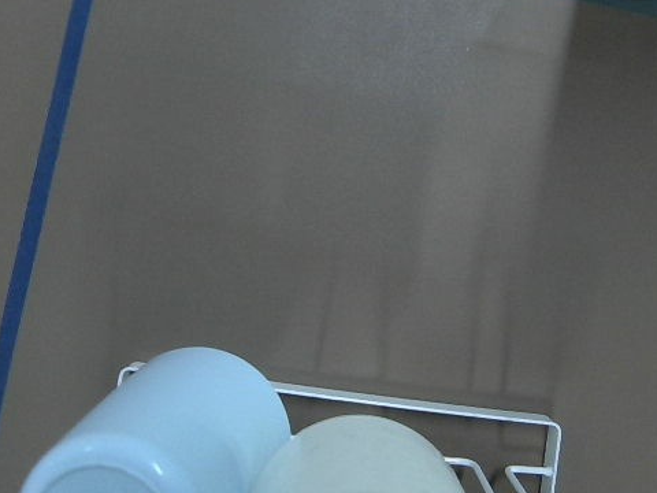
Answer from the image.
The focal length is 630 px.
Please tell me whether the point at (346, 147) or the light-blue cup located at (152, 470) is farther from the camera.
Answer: The point at (346, 147)
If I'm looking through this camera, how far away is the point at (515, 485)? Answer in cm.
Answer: 33.0 centimetres
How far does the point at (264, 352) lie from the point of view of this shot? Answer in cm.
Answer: 33.6 centimetres
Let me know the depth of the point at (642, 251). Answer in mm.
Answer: 338 millimetres
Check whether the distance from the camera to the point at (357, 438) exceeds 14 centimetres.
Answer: Yes
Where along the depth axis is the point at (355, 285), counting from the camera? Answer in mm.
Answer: 336 millimetres
